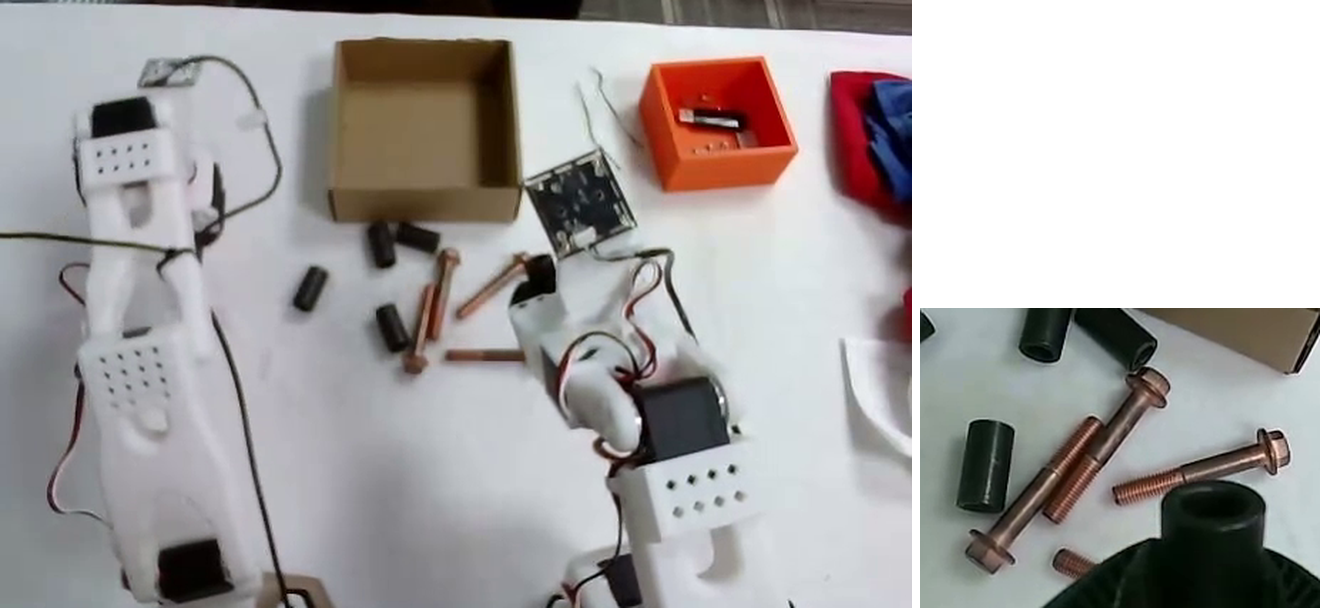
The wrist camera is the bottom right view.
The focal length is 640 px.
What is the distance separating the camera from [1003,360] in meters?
0.292

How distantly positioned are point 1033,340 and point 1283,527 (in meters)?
0.130

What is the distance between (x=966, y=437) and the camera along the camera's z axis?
28.1 centimetres

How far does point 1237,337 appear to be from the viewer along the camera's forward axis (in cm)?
27.7

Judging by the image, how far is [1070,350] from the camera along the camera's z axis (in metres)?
0.293

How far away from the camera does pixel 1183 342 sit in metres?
0.291

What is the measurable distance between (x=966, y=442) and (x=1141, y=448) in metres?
0.070

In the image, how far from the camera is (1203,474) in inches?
10.25

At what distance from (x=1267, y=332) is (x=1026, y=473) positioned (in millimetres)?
116

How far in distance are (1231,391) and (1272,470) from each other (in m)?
0.044

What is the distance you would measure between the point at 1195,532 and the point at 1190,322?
0.582 feet

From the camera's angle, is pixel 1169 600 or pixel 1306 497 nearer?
pixel 1169 600

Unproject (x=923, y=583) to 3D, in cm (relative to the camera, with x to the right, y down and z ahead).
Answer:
(-7.4, 4.8, 26.3)

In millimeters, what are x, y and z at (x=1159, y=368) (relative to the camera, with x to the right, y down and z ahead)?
(17, -40, 288)

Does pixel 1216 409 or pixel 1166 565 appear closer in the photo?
pixel 1166 565

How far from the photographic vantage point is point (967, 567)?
0.264 m

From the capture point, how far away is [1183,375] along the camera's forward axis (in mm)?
286

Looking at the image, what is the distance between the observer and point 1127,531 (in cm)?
26.5

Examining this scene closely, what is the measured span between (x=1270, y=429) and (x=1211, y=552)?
161 mm

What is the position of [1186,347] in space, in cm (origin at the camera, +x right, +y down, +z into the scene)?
(3.0, -5.0, 29.1)

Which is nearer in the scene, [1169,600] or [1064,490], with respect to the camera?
[1169,600]
